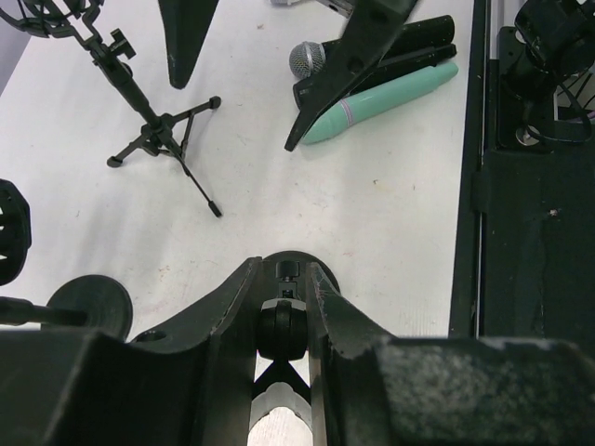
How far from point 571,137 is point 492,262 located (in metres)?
0.20

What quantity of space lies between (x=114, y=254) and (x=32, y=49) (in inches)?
15.79

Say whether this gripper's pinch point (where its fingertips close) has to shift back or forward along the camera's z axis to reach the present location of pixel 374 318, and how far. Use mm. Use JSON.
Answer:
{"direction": "forward", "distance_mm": 274}

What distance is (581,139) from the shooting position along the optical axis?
464 mm

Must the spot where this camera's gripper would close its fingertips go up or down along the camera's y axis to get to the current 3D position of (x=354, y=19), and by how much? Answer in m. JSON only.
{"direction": "up", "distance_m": 0.104}

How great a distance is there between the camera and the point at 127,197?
0.50 meters

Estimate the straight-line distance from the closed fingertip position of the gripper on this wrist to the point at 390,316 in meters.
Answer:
0.31

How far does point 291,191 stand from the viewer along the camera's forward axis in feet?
1.57

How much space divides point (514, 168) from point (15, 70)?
0.76 m

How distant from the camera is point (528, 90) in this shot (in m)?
0.47

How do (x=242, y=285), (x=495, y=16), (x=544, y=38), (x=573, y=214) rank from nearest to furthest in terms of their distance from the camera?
1. (x=242, y=285)
2. (x=544, y=38)
3. (x=573, y=214)
4. (x=495, y=16)

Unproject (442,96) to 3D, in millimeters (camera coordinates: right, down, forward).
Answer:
(205, -182, 505)

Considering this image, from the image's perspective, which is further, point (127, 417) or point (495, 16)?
point (495, 16)

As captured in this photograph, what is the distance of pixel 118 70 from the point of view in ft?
1.10

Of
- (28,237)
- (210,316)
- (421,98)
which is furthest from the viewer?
(421,98)

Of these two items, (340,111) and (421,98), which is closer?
(340,111)

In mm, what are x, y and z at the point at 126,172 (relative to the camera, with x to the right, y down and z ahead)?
(-236, -76, 508)

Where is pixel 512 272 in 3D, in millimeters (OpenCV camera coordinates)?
(255, 54, 425)

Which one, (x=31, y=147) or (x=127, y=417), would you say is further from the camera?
(x=31, y=147)

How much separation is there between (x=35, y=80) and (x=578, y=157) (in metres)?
0.79

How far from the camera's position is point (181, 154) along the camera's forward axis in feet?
1.59

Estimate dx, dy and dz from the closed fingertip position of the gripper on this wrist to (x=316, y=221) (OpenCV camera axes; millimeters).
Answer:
(32, -24, 315)

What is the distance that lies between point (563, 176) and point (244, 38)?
48.7cm

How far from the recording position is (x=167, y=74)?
55.6 cm

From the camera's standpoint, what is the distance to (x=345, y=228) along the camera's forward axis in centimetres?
45.9

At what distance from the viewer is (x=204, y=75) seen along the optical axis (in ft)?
1.80

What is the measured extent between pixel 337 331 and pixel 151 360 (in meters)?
0.05
